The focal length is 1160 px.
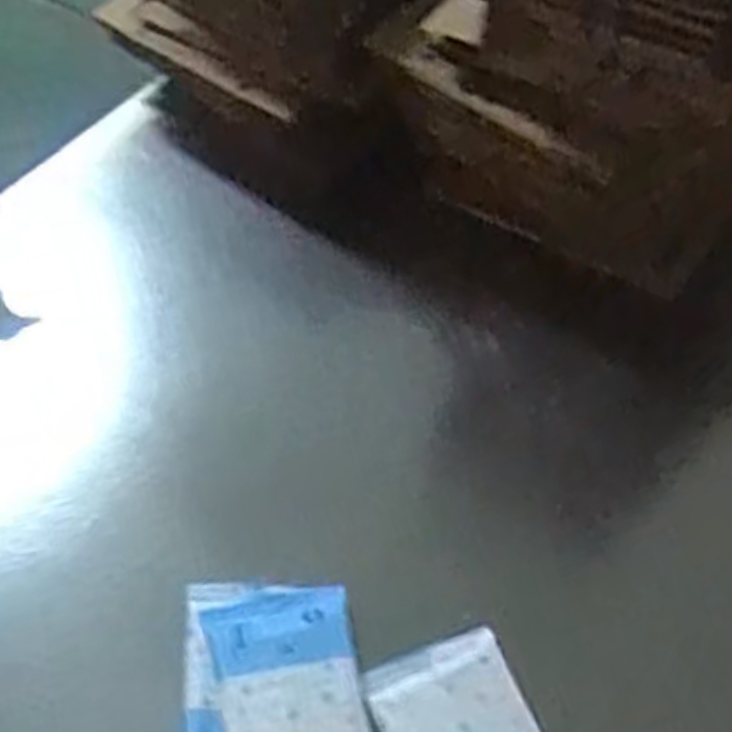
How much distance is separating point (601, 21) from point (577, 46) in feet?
0.08

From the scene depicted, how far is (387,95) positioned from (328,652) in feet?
1.31

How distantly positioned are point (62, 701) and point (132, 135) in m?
0.47

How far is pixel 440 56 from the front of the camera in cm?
78.8

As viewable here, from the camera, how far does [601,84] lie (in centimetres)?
74.7

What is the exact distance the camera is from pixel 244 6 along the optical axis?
0.87m

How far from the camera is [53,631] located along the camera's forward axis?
716 mm

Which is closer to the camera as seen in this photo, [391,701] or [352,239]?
[391,701]

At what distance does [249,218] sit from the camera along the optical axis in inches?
35.47

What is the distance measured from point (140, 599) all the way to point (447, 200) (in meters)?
0.36

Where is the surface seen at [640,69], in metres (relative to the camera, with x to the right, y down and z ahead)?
(0.171, -0.185, 0.738)

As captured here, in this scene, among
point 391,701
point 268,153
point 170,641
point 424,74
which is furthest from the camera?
point 268,153

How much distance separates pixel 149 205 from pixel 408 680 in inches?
17.61

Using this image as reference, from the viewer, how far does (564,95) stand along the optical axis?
29.78 inches

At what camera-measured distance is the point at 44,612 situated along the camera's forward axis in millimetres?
718

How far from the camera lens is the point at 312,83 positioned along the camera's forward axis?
0.87m

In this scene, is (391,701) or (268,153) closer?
(391,701)

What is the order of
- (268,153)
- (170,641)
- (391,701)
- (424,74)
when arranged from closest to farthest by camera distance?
(391,701) → (170,641) → (424,74) → (268,153)

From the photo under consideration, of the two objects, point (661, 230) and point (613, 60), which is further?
point (661, 230)

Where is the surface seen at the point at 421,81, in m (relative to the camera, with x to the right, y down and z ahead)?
(0.038, -0.195, 0.809)

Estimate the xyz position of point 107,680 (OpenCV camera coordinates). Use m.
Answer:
(-0.163, 0.198, 0.716)

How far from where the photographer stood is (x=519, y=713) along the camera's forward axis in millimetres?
643

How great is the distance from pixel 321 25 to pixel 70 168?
0.839ft
